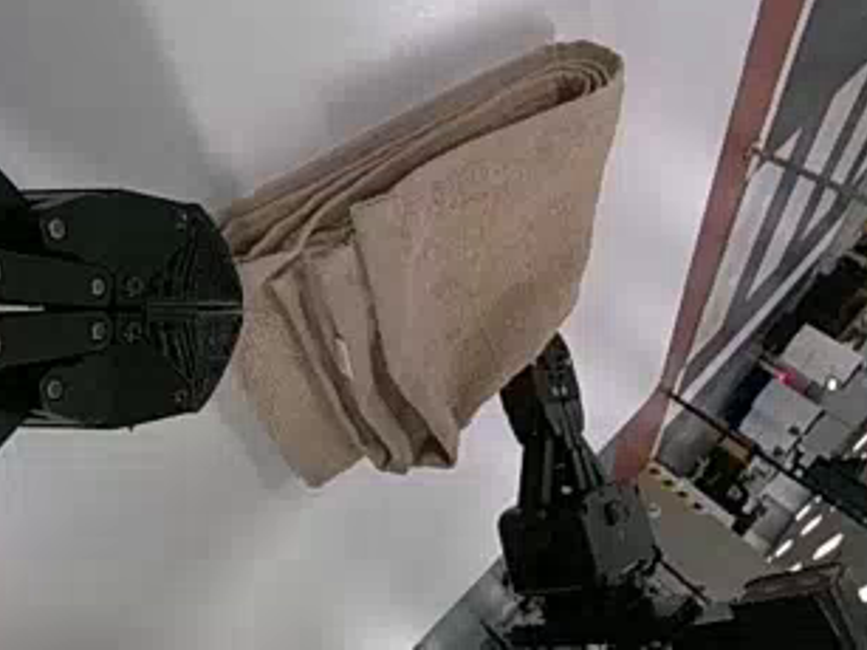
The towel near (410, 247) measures 19.4 centimetres across.
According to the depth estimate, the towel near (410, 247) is 25.3 centimetres from the camera.
